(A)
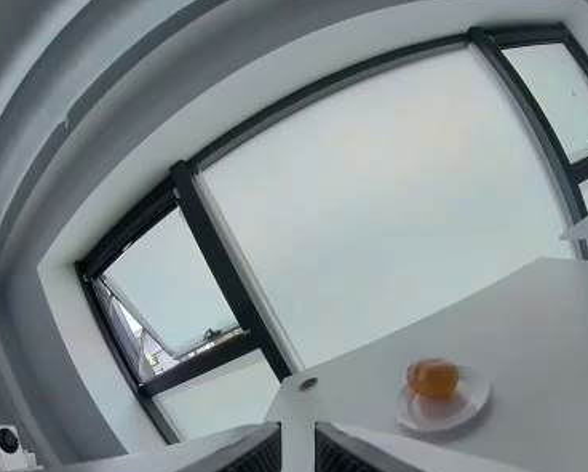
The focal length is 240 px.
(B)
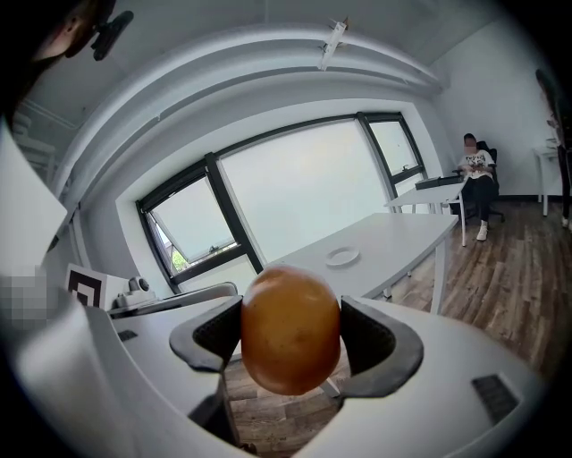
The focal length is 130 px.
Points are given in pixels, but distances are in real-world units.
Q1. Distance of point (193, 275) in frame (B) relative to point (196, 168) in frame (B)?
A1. Around 96.9 centimetres, point to point.

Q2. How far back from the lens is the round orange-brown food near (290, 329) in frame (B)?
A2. Maybe 7.0 centimetres.

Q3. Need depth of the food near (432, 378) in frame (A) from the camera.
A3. Looks like 26.4 centimetres.

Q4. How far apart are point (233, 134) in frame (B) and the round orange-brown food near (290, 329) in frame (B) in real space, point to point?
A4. 122.7 centimetres

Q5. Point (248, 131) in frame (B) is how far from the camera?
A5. 94.2 centimetres from the camera.

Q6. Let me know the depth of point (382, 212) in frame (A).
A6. That's 101.8 centimetres.

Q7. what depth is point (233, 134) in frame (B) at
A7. About 89.9 centimetres.

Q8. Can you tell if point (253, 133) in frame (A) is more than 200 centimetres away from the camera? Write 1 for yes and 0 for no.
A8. 0

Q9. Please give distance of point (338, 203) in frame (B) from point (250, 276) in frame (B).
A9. About 109.6 centimetres, straight-line.

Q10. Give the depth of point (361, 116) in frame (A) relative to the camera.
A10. I'd estimate 107.5 centimetres.

